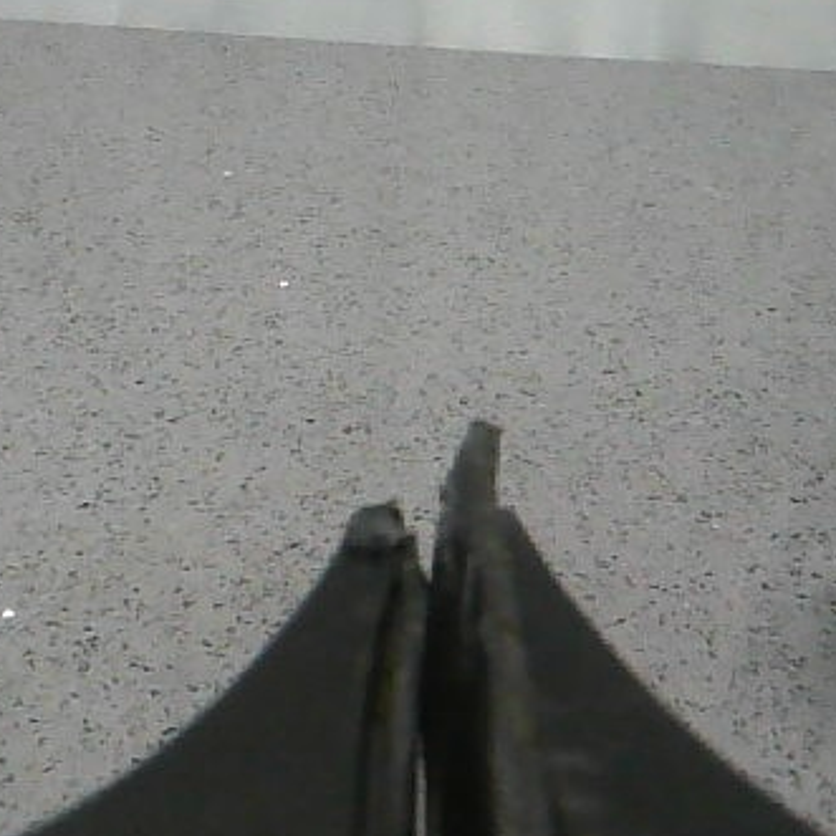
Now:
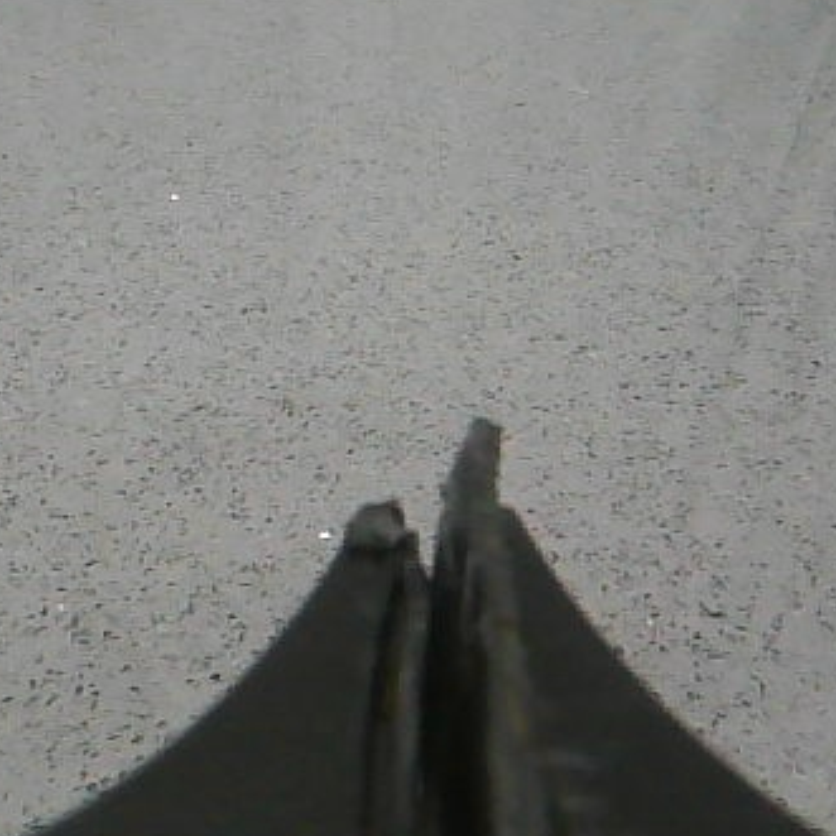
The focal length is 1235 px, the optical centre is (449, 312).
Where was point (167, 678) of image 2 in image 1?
out of view
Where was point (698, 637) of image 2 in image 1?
out of view
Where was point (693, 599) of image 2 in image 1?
out of view
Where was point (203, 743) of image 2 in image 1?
on the gripper
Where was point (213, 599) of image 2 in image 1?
hidden
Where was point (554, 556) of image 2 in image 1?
hidden
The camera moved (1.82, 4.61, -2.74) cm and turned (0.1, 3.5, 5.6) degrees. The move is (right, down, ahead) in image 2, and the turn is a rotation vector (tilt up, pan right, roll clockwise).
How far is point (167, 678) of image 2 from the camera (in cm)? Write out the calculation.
Same point in image 1: out of view, so can't triangulate
Estimated depth ~ 30.8 cm
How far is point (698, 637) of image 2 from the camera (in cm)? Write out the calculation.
Same point in image 1: out of view, so can't triangulate
Estimated depth ~ 31.8 cm
